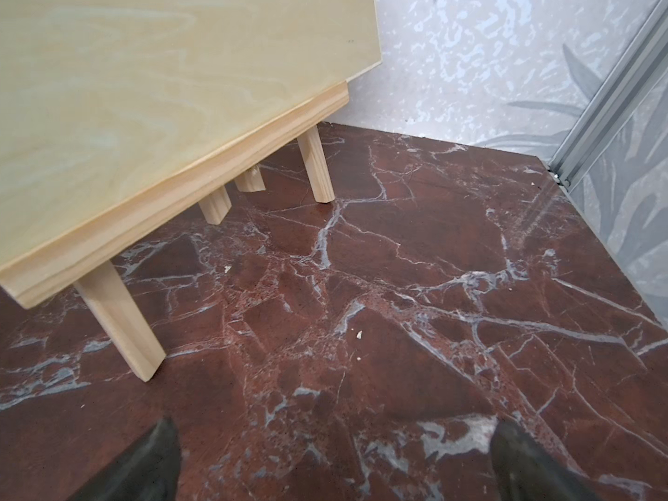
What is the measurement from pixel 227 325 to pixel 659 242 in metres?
0.437

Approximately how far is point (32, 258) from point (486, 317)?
25.0 centimetres

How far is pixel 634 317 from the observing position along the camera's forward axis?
0.825 feet

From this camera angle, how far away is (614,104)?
1.226ft

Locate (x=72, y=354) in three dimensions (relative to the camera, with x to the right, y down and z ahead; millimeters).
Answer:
(-144, 53, 170)

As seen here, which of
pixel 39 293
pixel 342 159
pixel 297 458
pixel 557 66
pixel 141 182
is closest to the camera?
pixel 39 293

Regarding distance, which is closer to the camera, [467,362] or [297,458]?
[297,458]

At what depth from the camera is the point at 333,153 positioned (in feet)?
1.145

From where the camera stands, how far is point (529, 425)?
182 mm

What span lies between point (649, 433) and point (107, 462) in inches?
11.78

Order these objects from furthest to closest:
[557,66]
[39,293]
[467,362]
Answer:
[557,66], [467,362], [39,293]

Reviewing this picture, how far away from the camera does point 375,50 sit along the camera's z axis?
0.278m

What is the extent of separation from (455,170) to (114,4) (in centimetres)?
33.1

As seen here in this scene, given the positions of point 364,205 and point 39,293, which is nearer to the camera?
point 39,293

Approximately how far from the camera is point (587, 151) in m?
0.417

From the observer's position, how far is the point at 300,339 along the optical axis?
19.5 cm

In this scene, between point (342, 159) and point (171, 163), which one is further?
point (342, 159)

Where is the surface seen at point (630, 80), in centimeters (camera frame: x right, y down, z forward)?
(33.6, -18.0, 35.8)

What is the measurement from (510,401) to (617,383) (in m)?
0.085

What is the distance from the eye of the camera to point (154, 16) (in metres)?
0.128

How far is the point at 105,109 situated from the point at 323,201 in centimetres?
18.1

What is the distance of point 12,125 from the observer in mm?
99

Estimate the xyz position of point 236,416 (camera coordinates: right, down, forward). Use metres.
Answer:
(-0.051, 0.081, 0.162)
